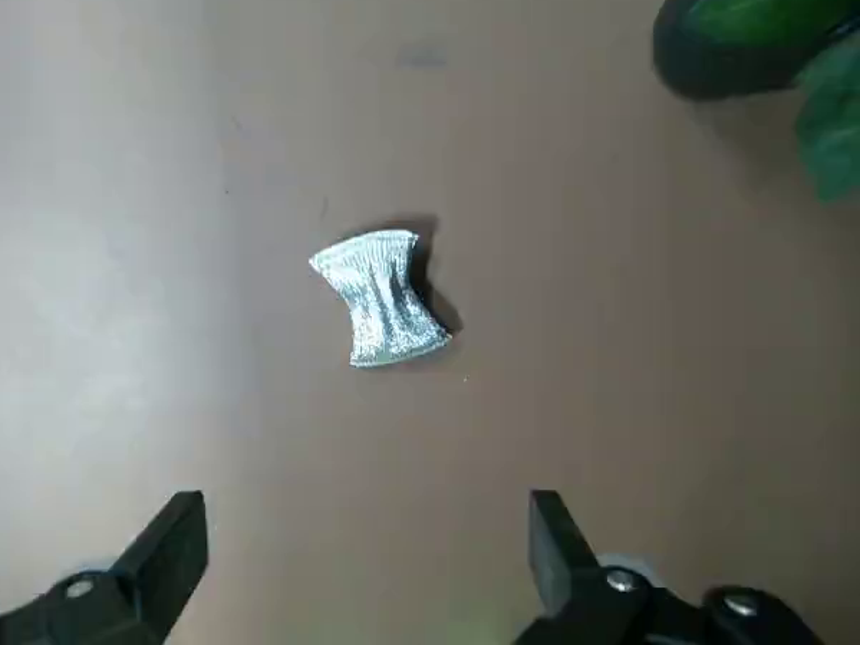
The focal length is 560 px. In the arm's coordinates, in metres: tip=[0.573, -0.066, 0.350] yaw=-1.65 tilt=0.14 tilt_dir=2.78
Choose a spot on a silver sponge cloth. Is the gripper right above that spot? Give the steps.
Silver sponge cloth: pixel (379, 298)
Going straight down, the gripper lands at: (407, 272)
Gap right in the image ≈ -0.023 m
Gap up in the image ≈ -0.021 m
Image right, in the arm's axes = (cos(yaw), sin(yaw)) = (cos(-1.65), sin(-1.65)) = (-0.079, -0.997)
Image up, in the arm's axes = (-sin(yaw), cos(yaw)) = (0.997, -0.079)
Move = gap right × image right + gap up × image up = -0.023 × (-0.079, -0.997) + (-0.021) × (0.997, -0.079) = (-0.019, 0.025) m
New position = tip + move = (0.573, -0.066) + (-0.019, 0.025) = (0.554, -0.041) m
Length of the move = √((-0.019)² + 0.025²) = 0.031 m
Lined up (within 0.02 m)? 0.031 ≥ 0.02, so no
